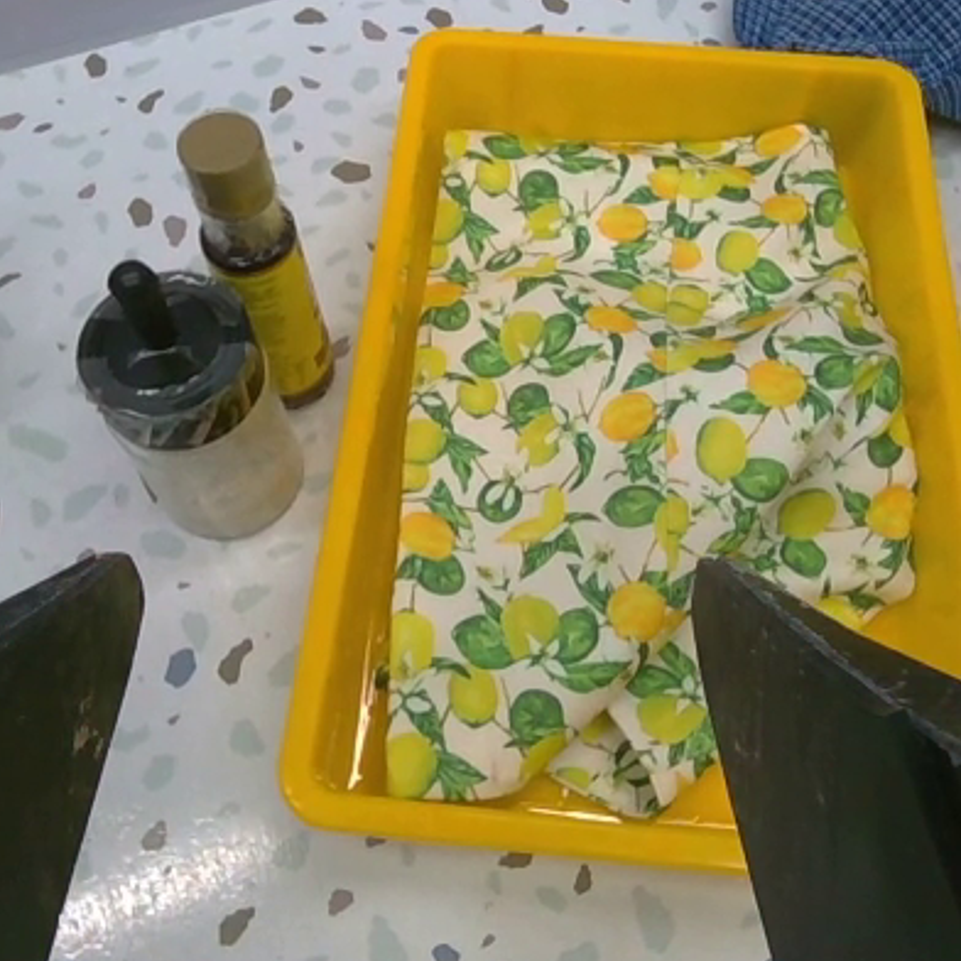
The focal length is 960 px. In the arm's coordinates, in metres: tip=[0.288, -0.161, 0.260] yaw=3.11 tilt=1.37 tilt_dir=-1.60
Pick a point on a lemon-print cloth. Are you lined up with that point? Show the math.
Lemon-print cloth: at (660, 383)
Where the gripper would land, going straight down: (453, 799)
Error right in the picture ≈ 0.082 m
Error up in the picture ≈ 0.150 m
Picture right, in the arm's axes = (cos(yaw), sin(yaw)) = (cos(3.11), sin(3.11)) = (-1.000, 0.032)
Picture up, in the arm's axes = (-sin(yaw), cos(yaw)) = (-0.032, -1.000)
Move = error right × picture right + error up × picture up = 0.082 × (-1.000, 0.032) + 0.150 × (-0.032, -1.000) = (-0.087, -0.147) m
Target = tip + move = (0.288, -0.161) + (-0.087, -0.147) = (0.201, -0.308) m
Length of the move = √((-0.087)² + (-0.147)²) = 0.171 m
Lined up (within 0.02 m)? 0.171 ≥ 0.02, so no
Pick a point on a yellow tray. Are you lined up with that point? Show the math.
Yellow tray: at (567, 89)
Where the gripper would land, going straight down: (453, 799)
Error right in the picture ≈ 0.057 m
Error up in the picture ≈ 0.337 m
Picture right, in the arm's axes = (cos(yaw), sin(yaw)) = (cos(3.11), sin(3.11)) = (-1.000, 0.032)
Picture up, in the arm's axes = (-sin(yaw), cos(yaw)) = (-0.032, -1.000)
Move = error right × picture right + error up × picture up = 0.057 × (-1.000, 0.032) + 0.337 × (-0.032, -1.000) = (-0.068, -0.335) m
Target = tip + move = (0.288, -0.161) + (-0.068, -0.335) = (0.220, -0.496) m
Length of the move = √((-0.068)² + (-0.335)²) = 0.342 m
Lined up (within 0.02 m)? 0.342 ≥ 0.02, so no
